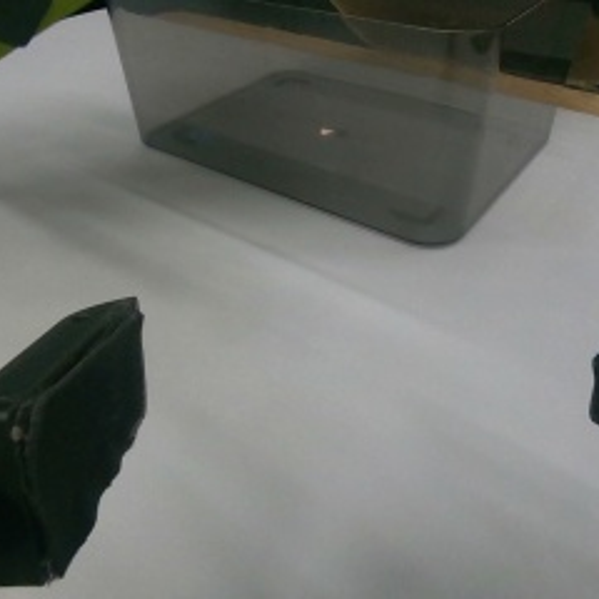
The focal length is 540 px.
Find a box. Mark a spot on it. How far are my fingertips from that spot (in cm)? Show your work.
Where the fingertips would meet: pixel (356, 330), depth ≈ 11.2 cm
Box: pixel (335, 106), depth ≈ 24.4 cm
Ahead = object depth − fingertip depth = 24.4 − 11.2 = 13.2 cm
Right of the fingertips ≈ 0.1 cm
Down from the fingertips ≈ -9.3 cm
Total distance = √(ahead² + right² + down²) = √(13.2² + 0.1² + (-9.3)²) = 16.1 cm
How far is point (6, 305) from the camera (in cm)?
23.9
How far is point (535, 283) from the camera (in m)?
0.24
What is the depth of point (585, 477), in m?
0.17
